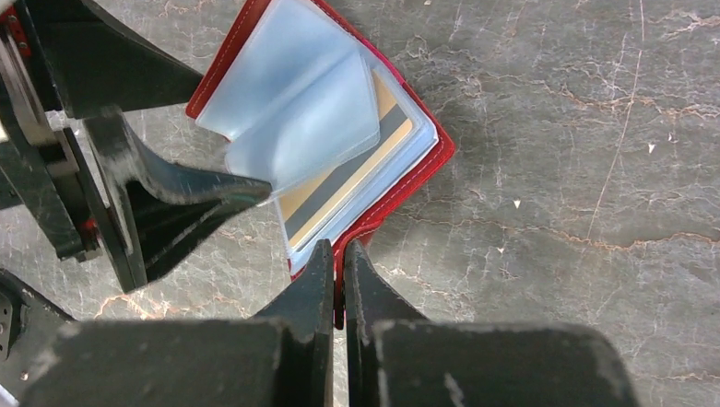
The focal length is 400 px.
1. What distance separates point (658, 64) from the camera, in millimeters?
About 167 millimeters.
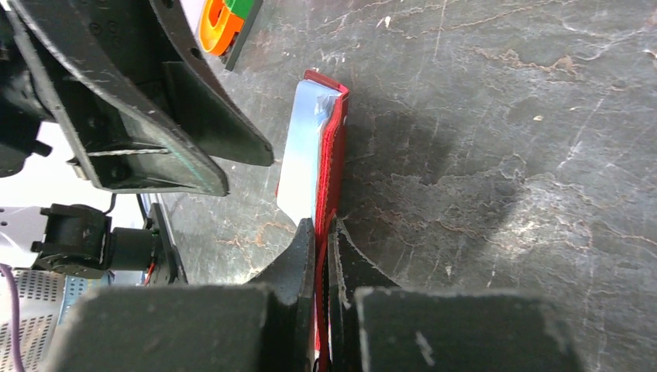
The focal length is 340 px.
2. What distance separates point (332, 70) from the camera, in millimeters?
About 253 millimeters.
